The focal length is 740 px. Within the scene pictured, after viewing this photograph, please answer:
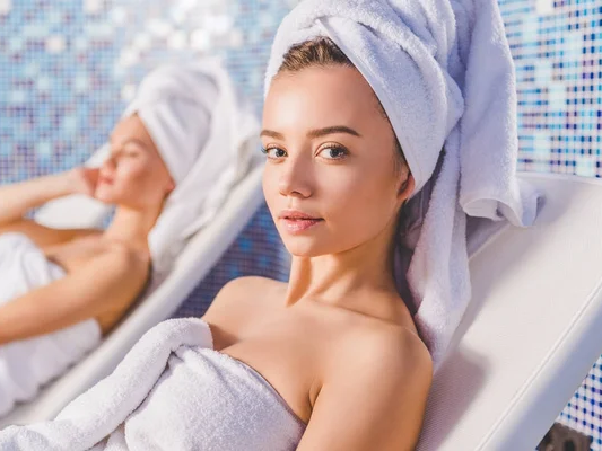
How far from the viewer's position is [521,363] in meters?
0.99

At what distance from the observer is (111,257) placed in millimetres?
1942

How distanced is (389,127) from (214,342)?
1.46 ft

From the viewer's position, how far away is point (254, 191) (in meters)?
2.07

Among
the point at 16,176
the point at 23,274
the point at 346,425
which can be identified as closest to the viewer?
the point at 346,425

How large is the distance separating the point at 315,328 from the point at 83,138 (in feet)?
7.70

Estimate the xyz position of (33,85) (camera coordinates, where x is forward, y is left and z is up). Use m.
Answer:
(3.14, 1.14, 0.60)

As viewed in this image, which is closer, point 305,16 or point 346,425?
point 346,425

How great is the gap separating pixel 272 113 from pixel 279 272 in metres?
1.61

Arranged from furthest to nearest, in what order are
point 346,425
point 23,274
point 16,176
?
point 16,176 → point 23,274 → point 346,425

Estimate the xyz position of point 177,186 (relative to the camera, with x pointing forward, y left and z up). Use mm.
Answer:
(2127, 354, 112)

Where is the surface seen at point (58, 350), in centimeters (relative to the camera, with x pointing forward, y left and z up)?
(180, 59, -30)

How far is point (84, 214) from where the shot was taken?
2440 millimetres

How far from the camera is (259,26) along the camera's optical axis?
2.91m

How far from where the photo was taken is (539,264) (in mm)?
1127

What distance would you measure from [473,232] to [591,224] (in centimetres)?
22

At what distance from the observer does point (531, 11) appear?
1.82 m

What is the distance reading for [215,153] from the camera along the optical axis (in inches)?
84.0

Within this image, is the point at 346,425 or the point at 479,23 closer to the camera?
the point at 346,425

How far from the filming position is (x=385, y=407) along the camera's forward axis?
3.14 ft

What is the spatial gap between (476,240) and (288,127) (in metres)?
0.41

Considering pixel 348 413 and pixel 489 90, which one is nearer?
pixel 348 413

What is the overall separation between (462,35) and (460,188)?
0.25 metres
